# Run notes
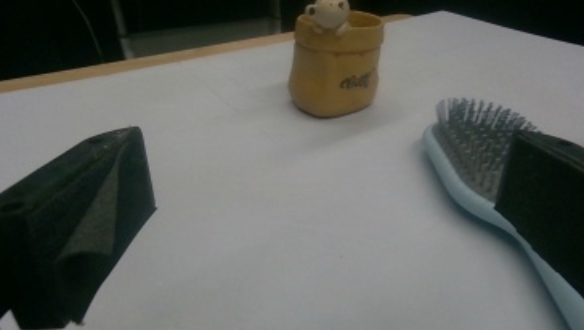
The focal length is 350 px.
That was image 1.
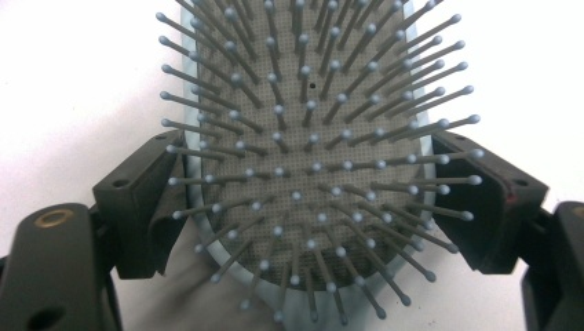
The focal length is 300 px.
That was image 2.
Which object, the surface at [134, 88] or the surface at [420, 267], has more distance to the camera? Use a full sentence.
In terms of distance to the camera, between the surface at [134, 88] and the surface at [420, 267] the larger belongs to the surface at [134, 88].
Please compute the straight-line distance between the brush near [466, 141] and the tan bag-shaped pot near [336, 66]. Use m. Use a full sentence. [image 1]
The segment joining the brush near [466, 141] and the tan bag-shaped pot near [336, 66] has a length of 0.118 m.
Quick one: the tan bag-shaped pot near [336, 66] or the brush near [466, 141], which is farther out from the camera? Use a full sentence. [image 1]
Between the brush near [466, 141] and the tan bag-shaped pot near [336, 66], the greater distance from the camera belongs to the tan bag-shaped pot.
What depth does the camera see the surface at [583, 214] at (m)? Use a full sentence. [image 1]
The image puts the surface at [583, 214] at a depth of 0.065 m.
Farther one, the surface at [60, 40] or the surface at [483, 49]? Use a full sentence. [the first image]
For the surface at [60, 40] versus the surface at [483, 49], the deeper object is the surface at [60, 40].
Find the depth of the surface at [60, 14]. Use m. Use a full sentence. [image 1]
From where the picture was taken, the surface at [60, 14] is about 1.411 m away.
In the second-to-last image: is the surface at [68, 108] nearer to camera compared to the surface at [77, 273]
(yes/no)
no
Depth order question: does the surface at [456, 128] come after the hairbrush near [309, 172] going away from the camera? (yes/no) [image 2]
yes
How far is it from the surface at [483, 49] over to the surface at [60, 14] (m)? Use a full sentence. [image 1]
distance from the surface at [483, 49] to the surface at [60, 14] is roughly 1.570 m
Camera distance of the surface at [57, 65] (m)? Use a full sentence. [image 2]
In camera coordinates, the surface at [57, 65] has a depth of 0.102 m.
